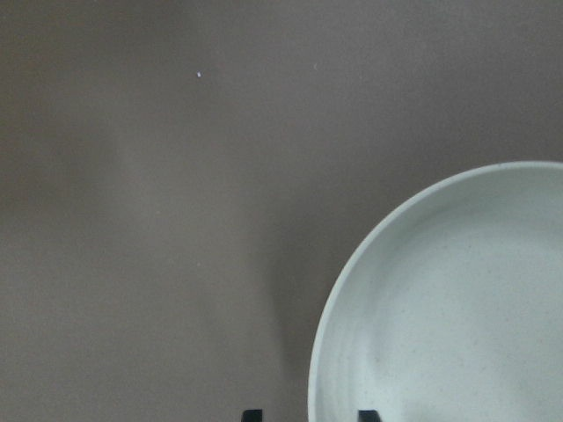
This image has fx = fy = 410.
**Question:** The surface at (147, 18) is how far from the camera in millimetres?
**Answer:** 211 millimeters.

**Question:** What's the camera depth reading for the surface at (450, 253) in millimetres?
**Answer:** 192 millimeters.

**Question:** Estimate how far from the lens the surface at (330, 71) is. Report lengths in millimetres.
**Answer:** 209 millimeters.

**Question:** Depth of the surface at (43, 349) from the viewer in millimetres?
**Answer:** 181 millimeters.

